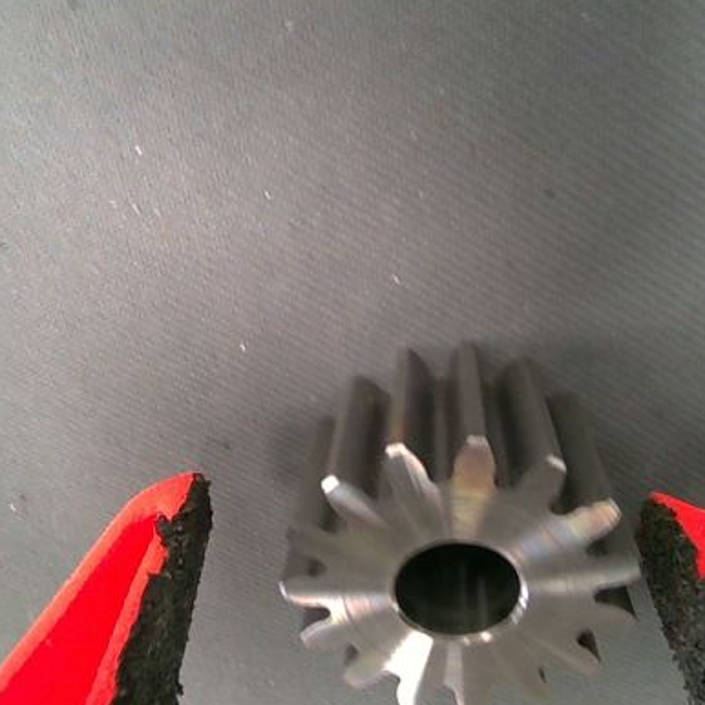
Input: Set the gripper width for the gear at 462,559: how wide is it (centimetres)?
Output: 3.9 cm
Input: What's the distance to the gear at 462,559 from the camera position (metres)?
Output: 0.087 m
